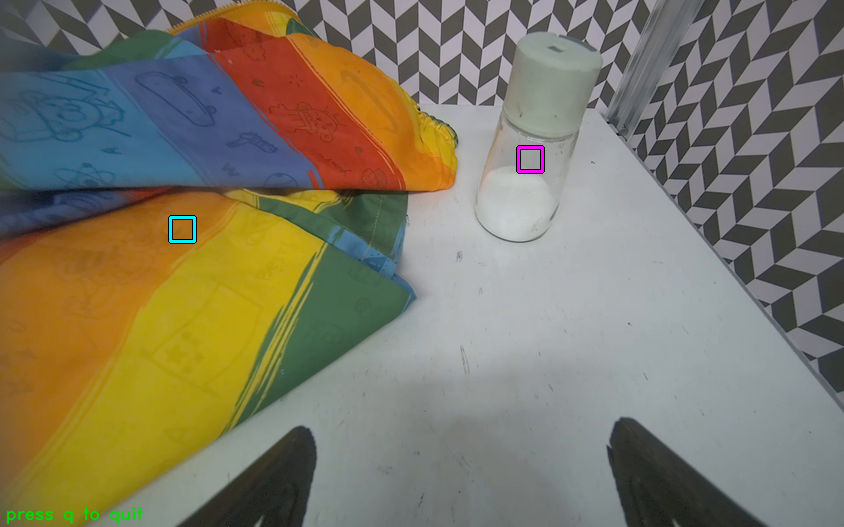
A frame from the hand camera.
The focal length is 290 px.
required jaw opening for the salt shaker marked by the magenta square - 50 millimeters
